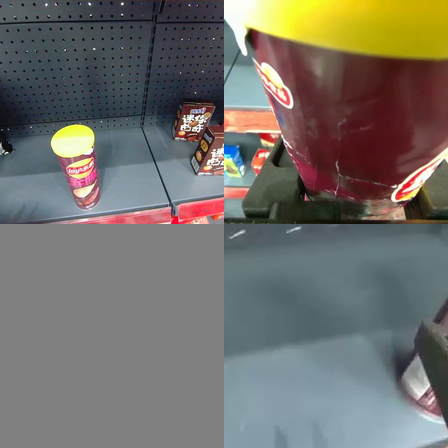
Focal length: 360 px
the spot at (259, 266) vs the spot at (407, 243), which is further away The spot at (407, 243).
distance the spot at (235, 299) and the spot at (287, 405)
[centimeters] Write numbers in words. Twelve centimetres.
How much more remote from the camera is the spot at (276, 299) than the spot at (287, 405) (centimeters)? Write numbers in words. Eight centimetres.
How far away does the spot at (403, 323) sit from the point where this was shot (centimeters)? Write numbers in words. Forty centimetres.
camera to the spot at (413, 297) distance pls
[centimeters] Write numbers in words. Forty-four centimetres.
